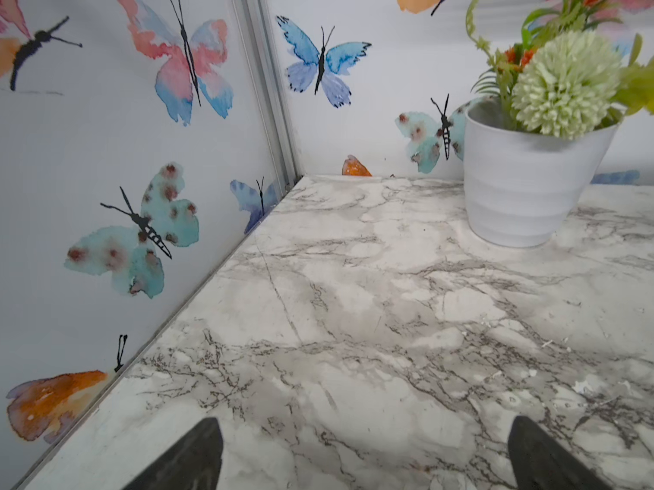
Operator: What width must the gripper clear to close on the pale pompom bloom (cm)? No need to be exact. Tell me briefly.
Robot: 6 cm, roughly.
